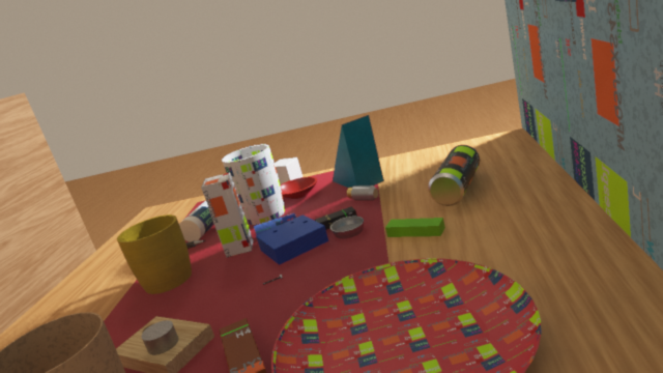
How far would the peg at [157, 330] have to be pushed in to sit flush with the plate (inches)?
0.8
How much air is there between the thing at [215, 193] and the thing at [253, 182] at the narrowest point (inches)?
2.3
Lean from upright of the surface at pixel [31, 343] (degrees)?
0
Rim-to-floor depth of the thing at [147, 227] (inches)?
3.2
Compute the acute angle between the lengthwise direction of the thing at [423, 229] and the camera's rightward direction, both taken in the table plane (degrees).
26
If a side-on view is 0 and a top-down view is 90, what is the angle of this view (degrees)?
19
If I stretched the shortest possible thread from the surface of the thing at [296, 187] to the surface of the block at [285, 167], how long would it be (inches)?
1.5
